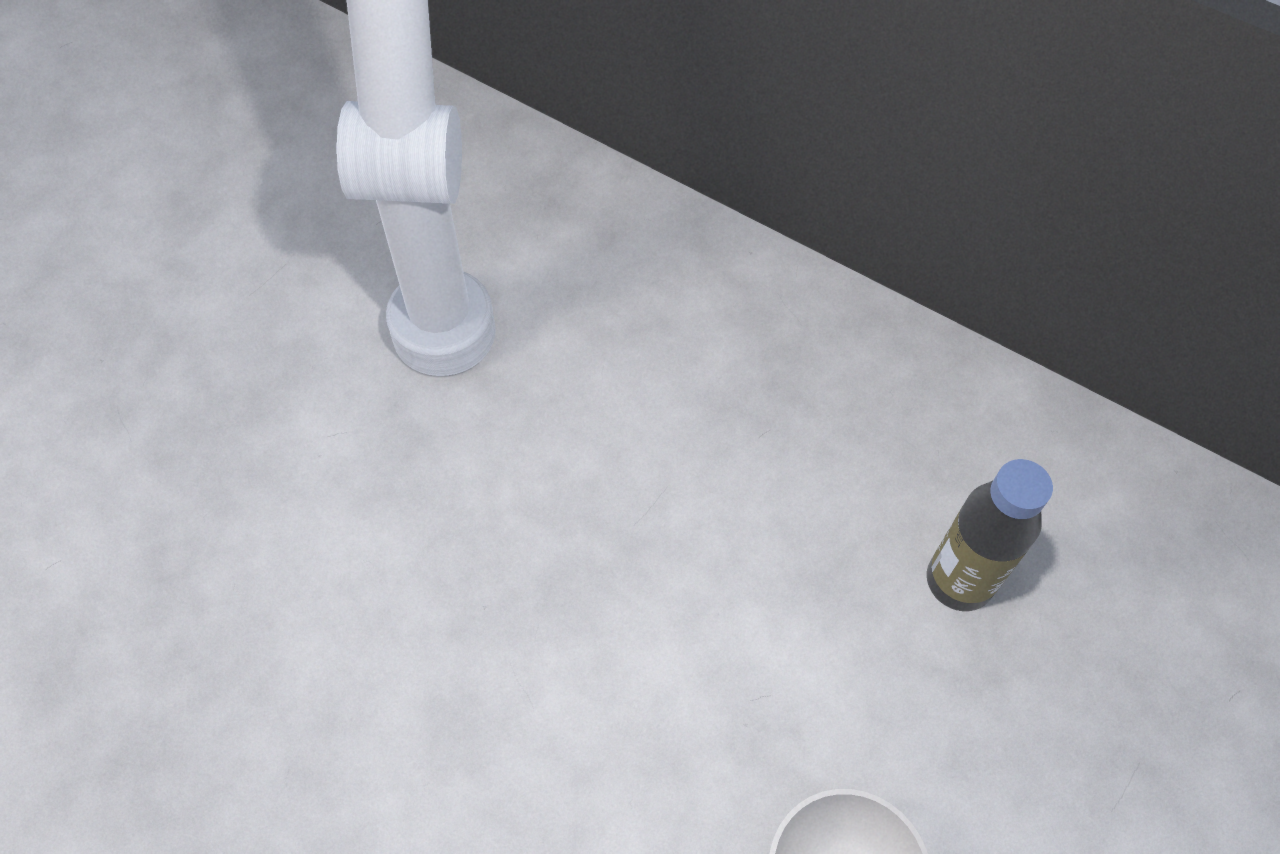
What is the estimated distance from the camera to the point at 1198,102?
613mm

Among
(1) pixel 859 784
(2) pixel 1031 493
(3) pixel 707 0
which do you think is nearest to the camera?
(2) pixel 1031 493

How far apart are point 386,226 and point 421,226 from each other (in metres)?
0.025

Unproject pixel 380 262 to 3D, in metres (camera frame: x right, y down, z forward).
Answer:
(-0.191, -0.121, 0.876)

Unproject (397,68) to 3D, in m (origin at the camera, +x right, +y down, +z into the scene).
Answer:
(-0.129, -0.190, 0.630)

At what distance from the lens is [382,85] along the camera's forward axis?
25.01 inches

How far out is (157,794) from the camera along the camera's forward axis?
690mm

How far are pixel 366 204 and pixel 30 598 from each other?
363mm

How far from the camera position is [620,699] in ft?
2.364

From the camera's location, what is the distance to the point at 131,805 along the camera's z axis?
2.253 ft

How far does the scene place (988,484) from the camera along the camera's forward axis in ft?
2.189

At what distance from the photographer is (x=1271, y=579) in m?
0.764

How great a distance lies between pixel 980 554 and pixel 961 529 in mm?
18

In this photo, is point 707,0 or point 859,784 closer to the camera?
point 859,784

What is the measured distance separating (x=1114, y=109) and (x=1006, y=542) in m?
0.243

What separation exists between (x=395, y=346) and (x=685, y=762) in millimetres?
343

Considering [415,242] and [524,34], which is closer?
[415,242]

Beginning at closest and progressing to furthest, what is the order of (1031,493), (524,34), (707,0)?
(1031,493), (707,0), (524,34)

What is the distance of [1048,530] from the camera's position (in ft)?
2.554

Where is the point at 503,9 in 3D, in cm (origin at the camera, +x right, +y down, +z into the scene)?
(-10.1, -30.8, 87.7)

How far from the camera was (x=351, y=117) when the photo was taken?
65.6cm

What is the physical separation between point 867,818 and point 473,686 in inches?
9.62
